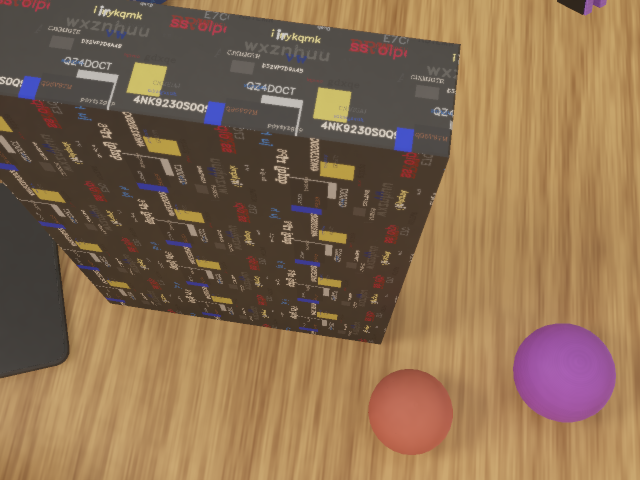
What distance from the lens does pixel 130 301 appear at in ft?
1.778

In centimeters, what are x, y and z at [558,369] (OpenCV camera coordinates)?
(15.3, 8.3, 47.9)

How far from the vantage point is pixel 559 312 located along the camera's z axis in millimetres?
559

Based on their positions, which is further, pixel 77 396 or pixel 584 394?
pixel 77 396

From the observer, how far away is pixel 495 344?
549 mm

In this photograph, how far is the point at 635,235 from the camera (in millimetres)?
582

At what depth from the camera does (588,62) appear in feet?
2.102

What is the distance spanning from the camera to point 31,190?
36.8cm

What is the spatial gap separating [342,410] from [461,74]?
0.989 feet

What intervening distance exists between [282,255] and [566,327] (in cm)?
21.6

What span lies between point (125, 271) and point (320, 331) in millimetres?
148

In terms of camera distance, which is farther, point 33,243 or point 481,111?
point 481,111

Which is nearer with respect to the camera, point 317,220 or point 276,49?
point 276,49

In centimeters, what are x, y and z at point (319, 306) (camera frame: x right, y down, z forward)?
(0.0, 4.3, 48.0)

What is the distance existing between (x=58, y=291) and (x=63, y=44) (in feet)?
0.991

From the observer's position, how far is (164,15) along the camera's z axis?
0.295m

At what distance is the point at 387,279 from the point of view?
41.0cm
